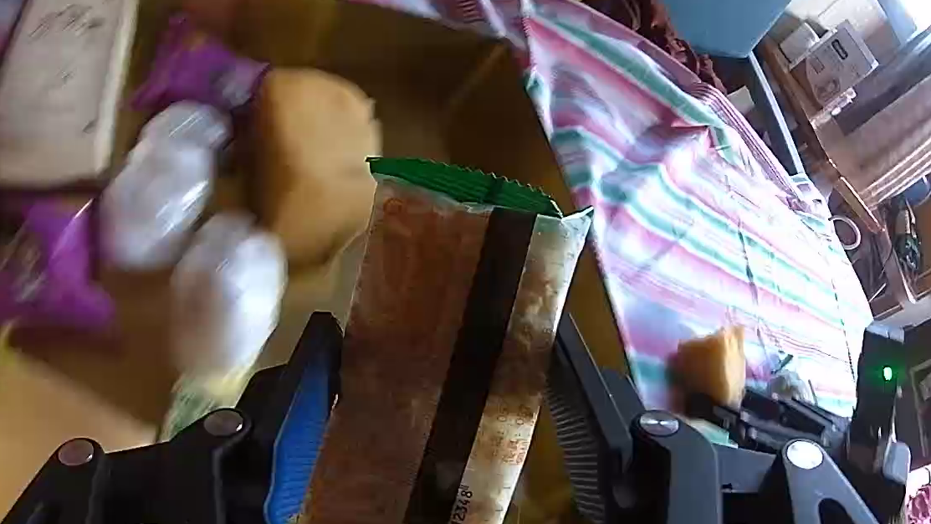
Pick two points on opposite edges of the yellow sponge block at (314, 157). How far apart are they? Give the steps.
Actual size ≈ 9.4 cm
Edges: (306, 269), (321, 71)
Size in the image = √((321 - 306)² + (269 - 71)²) = 199 px
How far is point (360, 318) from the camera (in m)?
0.109
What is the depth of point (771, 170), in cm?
67.2
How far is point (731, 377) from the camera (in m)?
0.304
